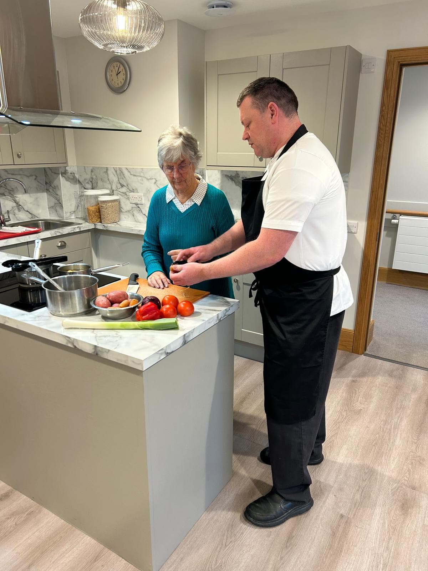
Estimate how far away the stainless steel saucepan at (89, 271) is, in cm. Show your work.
Endpoints: (58, 266), (122, 266)
Physical size ≈ 27.8 cm
Apparent size = 122 - 58 = 64 px
Focal length ≈ 430 px
Distance from the camera = focal length · physical size / apparent size = 430 · 27.8 / 64 = 186.8 cm
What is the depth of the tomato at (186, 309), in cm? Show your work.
Endpoints: (176, 308), (194, 308)
Physical size ≈ 6.7 cm
Apparent size = 194 - 176 = 18 px
Distance from the camera = focal length · physical size / apparent size = 430 · 6.7 / 18 = 160.1 cm
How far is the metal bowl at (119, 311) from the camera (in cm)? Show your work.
Endpoints: (91, 304), (142, 299)
Physical size ≈ 18.5 cm
Apparent size = √((142 - 91)² + (304 - 299)²) = 51 px
Distance from the camera = focal length · physical size / apparent size = 430 · 18.5 / 51 = 156.0 cm
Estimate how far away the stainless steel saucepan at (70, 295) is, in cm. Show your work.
Endpoints: (33, 280), (95, 277)
Physical size ≈ 23.2 cm
Apparent size = √((95 - 33)² + (280 - 277)²) = 62 px
Distance from the camera = focal length · physical size / apparent size = 430 · 23.2 / 62 = 160.9 cm
